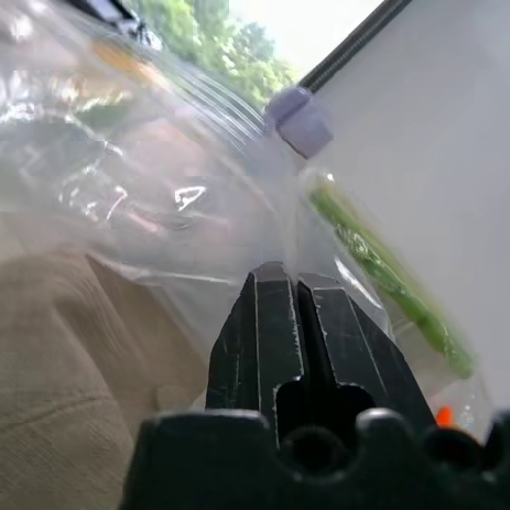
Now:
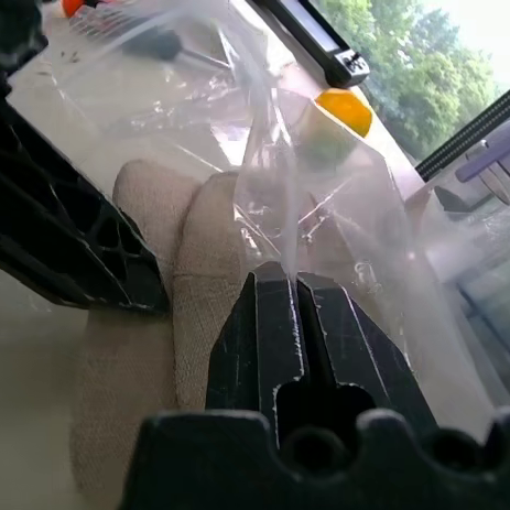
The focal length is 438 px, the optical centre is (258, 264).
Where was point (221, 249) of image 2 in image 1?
out of view
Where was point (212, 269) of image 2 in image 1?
out of view
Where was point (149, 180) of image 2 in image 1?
out of view
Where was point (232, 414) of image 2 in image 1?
on the gripper
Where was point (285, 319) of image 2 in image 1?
on the gripper
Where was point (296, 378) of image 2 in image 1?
on the gripper
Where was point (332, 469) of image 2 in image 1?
on the gripper
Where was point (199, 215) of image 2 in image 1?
out of view
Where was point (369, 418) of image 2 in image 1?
on the gripper
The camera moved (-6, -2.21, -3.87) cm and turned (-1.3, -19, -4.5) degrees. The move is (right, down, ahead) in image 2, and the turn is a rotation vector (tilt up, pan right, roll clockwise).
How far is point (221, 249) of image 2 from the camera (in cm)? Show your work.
Match in image 1: out of view, so can't triangulate
Depth: about 14.2 cm
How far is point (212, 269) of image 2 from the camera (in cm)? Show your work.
Match in image 1: out of view, so can't triangulate
Depth: about 14.0 cm
